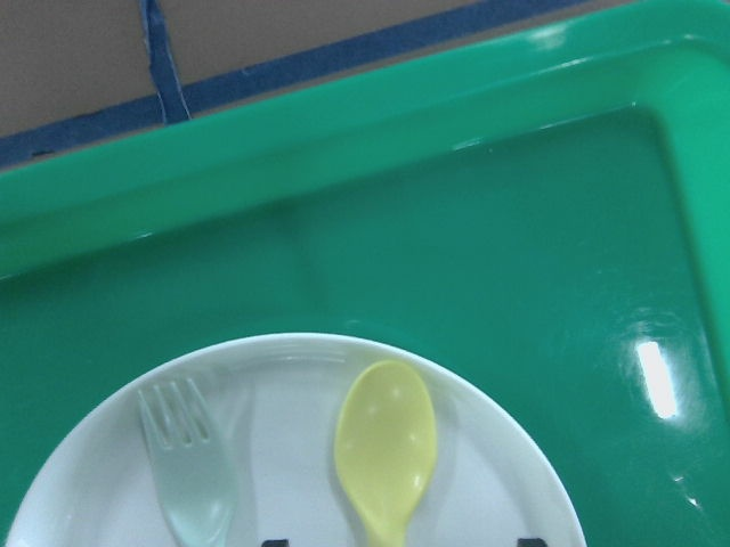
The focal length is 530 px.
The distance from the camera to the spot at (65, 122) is 17.9 cm.
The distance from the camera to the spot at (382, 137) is 16.5 cm.
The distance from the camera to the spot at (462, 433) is 17.7 cm.
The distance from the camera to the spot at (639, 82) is 17.3 cm.
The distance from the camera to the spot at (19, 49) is 17.7 cm.
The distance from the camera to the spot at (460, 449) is 17.9 cm.
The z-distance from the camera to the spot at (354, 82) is 14.9 cm.
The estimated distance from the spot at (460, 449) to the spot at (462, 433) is 0.6 cm.
